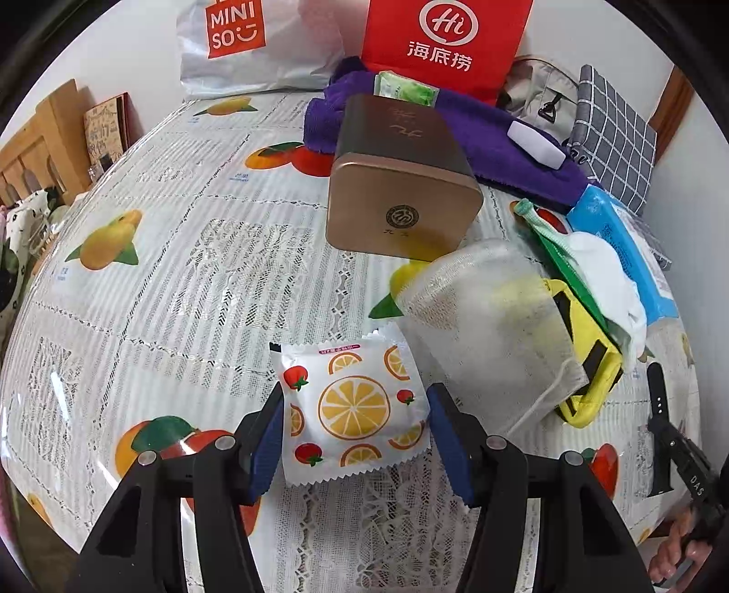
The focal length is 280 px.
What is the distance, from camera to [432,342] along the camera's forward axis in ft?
0.44

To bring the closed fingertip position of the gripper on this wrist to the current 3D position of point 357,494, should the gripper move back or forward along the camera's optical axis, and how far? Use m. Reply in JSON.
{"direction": "back", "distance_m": 0.024}

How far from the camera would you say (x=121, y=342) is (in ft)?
0.39

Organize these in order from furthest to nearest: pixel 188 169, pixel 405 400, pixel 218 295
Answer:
1. pixel 188 169
2. pixel 218 295
3. pixel 405 400

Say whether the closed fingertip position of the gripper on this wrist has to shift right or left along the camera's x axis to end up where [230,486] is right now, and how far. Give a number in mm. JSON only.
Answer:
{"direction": "left", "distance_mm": 34}

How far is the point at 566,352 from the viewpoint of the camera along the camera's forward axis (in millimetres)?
120

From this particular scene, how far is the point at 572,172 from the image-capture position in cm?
26.8

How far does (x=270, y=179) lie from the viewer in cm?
19.3

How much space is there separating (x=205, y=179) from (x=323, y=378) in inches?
7.63

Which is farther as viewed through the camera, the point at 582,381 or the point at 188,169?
the point at 188,169

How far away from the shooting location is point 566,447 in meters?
0.13

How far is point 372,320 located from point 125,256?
17.9 cm

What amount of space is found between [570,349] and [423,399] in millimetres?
91

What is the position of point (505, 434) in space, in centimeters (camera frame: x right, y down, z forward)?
(7.0, 5.6, 11.2)

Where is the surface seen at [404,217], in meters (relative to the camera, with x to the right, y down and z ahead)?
(0.024, -0.054, 0.144)

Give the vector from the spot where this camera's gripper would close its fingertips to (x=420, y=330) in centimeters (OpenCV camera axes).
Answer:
(3.1, -2.8, 0.9)

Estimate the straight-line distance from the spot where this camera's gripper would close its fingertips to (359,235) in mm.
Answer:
86

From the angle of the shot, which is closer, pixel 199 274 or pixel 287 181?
pixel 199 274

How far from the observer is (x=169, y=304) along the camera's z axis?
5.27 inches

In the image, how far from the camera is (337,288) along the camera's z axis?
0.15 meters

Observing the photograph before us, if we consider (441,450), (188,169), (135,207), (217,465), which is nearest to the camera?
(217,465)

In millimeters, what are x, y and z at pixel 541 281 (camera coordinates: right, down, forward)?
(109, -21, 142)

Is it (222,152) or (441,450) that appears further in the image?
(222,152)

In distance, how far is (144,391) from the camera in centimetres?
10.9

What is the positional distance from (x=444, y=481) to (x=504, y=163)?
10.25 inches

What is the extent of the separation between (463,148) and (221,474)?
0.28 m

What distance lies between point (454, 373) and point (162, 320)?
157 millimetres
